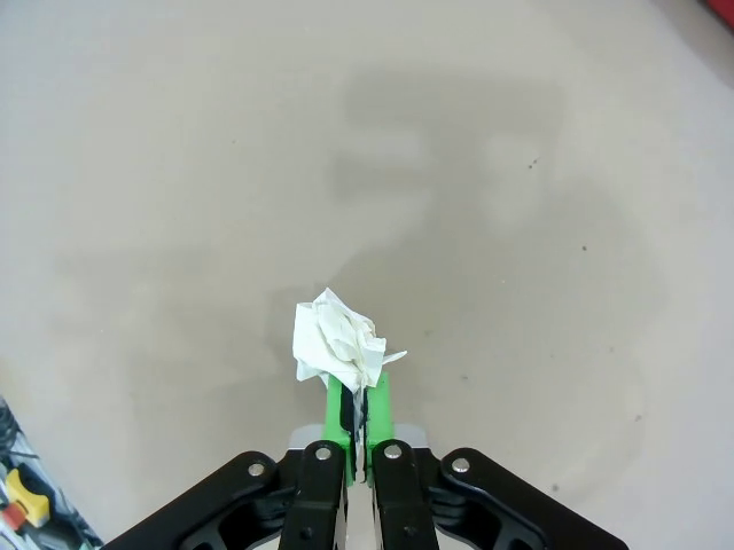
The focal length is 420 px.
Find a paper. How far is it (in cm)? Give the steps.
Position in the image: (337, 343)
Opposite edges: (296, 315), (374, 385)
Apparent size = √((374 − 296)² + (385 − 315)²) = 105 px
Physical size ≈ 3.6 cm
Depth = focal length × physical size ÷ apparent size = 420 × 3.6 ÷ 105 = 14.4 cm
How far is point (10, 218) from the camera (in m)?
0.179
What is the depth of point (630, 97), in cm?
12.4
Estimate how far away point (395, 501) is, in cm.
8.1
